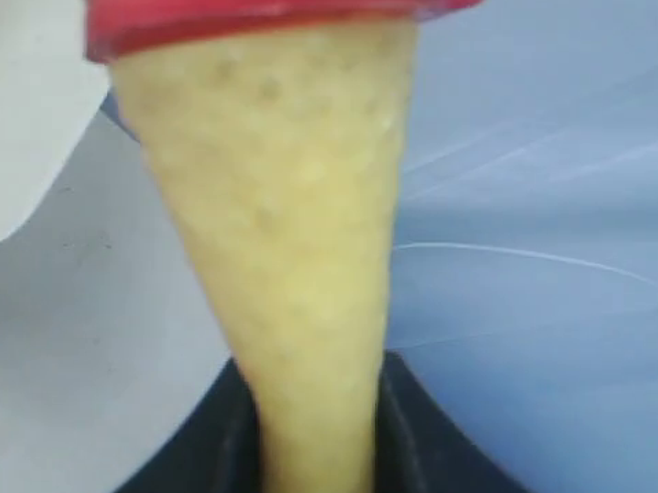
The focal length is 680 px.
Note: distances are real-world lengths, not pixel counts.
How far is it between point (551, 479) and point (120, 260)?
866mm

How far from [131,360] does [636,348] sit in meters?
0.584

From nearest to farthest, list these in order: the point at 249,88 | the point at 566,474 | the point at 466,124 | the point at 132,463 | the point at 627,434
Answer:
the point at 249,88 → the point at 132,463 → the point at 466,124 → the point at 627,434 → the point at 566,474

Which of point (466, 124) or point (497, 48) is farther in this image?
point (466, 124)

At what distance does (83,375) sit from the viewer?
439mm

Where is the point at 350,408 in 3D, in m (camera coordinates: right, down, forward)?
(0.003, 0.023, 0.097)

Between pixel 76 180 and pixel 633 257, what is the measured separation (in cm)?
53.2

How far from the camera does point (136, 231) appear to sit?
506 millimetres

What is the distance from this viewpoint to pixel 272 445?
101 millimetres

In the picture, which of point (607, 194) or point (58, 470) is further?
point (607, 194)

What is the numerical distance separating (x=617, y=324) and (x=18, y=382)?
2.053ft

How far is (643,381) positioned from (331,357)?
846 millimetres

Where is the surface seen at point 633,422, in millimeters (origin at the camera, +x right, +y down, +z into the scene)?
(396, 228, 907)

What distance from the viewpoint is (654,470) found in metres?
0.980

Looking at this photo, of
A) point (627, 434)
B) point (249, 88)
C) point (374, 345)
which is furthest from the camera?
point (627, 434)

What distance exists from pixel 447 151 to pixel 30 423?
42.4cm

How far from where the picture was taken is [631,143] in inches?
23.34

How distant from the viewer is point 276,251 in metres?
0.083

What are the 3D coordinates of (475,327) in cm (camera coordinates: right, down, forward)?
(18.0, 9.9, 83.9)

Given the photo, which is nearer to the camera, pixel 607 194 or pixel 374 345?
pixel 374 345

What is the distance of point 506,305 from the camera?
79.5cm

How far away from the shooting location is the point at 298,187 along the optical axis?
0.079m

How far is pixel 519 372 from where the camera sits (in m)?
0.886
